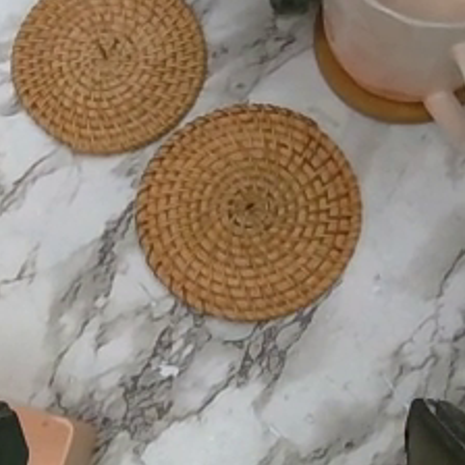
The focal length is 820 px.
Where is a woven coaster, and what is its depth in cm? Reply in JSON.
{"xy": [248, 212], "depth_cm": 39.0}
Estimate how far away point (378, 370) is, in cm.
37.8
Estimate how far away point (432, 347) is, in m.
0.379
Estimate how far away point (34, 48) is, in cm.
41.3
